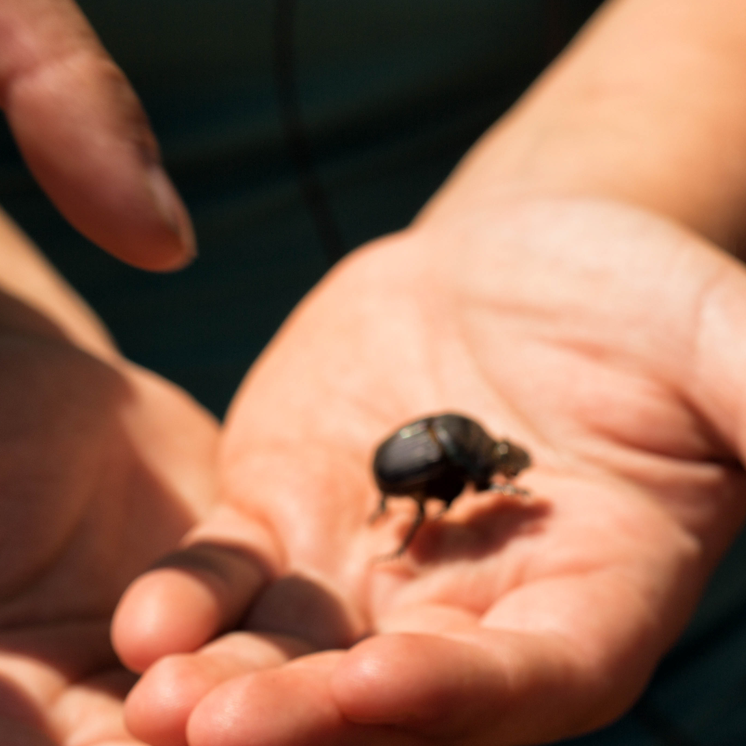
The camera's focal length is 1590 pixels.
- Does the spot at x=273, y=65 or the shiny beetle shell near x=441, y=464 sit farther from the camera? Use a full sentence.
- Given the spot at x=273, y=65 and the shiny beetle shell near x=441, y=464, the farther one from the lens is the spot at x=273, y=65.
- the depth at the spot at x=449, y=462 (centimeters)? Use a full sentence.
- From where the picture was taken, the spot at x=449, y=462 is about 21.5 cm away.
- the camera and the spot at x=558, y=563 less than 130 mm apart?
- no
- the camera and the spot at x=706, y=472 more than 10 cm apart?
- yes
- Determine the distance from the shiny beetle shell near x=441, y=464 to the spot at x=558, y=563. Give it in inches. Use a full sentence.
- The shiny beetle shell near x=441, y=464 and the spot at x=558, y=563 sit about 0.8 in from each other.
